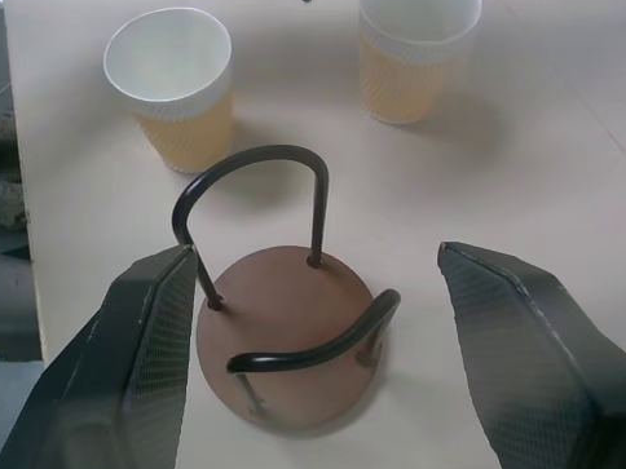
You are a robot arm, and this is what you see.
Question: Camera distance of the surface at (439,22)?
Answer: About 329 millimeters

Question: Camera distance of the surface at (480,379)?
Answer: About 89 millimeters

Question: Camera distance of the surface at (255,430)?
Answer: About 271 millimeters

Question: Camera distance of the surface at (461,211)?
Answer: About 335 millimeters

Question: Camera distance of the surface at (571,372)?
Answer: About 66 millimeters

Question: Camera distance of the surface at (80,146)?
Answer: About 348 millimeters

